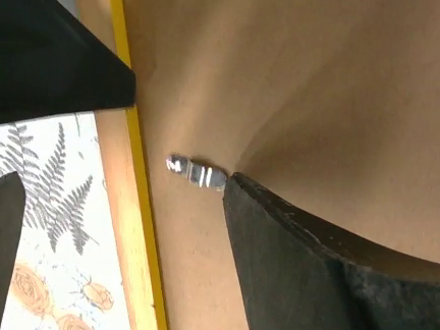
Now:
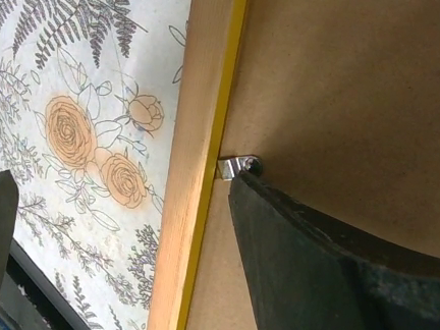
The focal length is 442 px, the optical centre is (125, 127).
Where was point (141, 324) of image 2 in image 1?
out of view
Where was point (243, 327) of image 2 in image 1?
out of view
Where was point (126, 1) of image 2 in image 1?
[81, 218]
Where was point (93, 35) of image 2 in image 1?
[50, 229]
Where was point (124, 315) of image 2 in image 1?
out of view
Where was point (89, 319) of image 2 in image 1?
out of view
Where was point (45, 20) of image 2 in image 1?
hidden
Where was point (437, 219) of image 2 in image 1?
out of view
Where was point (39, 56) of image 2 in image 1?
out of view
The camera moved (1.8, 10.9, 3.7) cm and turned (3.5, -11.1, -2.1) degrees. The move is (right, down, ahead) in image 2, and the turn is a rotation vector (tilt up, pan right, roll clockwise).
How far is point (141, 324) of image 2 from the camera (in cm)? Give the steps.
Match in image 1: out of view, so can't triangulate
Estimated depth ≈ 23.1 cm
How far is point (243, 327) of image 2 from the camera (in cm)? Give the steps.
Match in image 1: out of view, so can't triangulate
Estimated depth ≈ 17.8 cm
